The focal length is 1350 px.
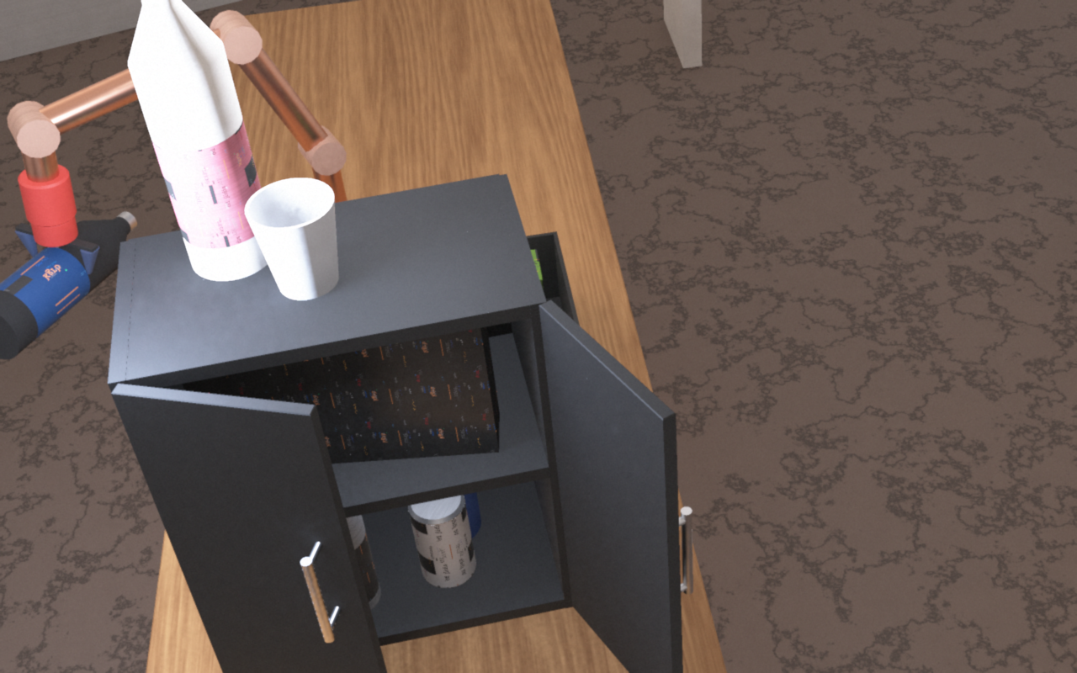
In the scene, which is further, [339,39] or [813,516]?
[339,39]

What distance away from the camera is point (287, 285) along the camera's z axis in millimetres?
1319

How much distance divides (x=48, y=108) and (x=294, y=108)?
1.124 feet

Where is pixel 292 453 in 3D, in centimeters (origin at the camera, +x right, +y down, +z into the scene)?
(-22.7, 10.8, 124.3)

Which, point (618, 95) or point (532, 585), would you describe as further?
point (618, 95)

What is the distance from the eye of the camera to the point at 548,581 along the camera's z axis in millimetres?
1605

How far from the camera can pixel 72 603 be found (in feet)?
8.293

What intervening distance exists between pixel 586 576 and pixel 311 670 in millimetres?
319

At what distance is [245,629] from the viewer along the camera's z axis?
146.0cm

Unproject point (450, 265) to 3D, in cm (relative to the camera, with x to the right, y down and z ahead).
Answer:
(-8.8, -7.1, 135.2)

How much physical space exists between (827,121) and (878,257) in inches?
23.52

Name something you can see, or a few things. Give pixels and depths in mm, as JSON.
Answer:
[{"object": "can", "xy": [443, 541], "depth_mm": 1552}]

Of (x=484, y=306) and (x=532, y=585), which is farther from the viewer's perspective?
(x=532, y=585)

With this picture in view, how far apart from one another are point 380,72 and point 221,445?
4.875 feet

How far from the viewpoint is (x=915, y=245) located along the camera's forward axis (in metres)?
3.129

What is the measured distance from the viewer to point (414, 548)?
1.664 m

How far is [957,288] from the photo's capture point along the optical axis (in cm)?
299.7

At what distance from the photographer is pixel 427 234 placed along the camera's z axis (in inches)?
54.96
